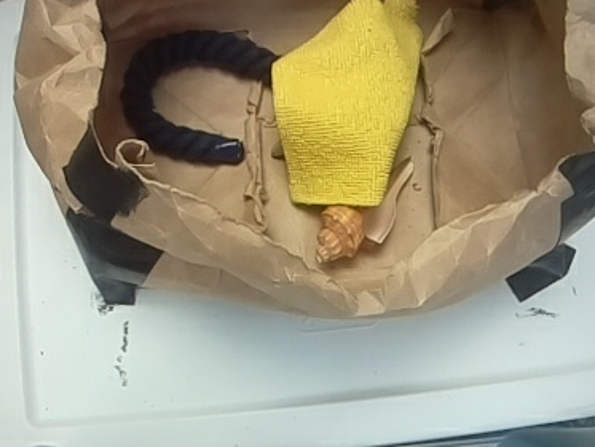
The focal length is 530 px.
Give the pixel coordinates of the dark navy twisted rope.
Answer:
[141,90]

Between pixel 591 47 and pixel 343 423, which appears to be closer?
pixel 591 47

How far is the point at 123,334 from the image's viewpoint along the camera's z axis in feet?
0.941

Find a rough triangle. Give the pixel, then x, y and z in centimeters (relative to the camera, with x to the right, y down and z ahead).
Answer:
(348, 122), at (2.6, -5.1, 27.4)

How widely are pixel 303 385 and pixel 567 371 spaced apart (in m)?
0.148

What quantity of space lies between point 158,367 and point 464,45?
25.6 centimetres

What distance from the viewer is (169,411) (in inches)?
10.92

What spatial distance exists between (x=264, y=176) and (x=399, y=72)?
3.57 inches

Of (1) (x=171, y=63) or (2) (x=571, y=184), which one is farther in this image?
(1) (x=171, y=63)

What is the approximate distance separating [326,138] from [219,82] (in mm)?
88

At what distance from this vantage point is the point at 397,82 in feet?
0.930

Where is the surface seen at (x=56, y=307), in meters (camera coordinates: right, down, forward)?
(-0.138, 0.046, 0.290)

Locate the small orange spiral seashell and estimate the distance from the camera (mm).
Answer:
[342,237], 283 mm

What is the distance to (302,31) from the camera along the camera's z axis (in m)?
0.329

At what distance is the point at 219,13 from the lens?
32.2 centimetres

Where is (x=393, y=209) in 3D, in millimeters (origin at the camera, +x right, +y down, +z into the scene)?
(54, -8, 301)

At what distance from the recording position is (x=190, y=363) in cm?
28.4

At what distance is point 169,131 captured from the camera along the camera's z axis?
1.004ft

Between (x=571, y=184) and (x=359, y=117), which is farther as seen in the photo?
(x=359, y=117)

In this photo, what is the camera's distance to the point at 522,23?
1.014 ft
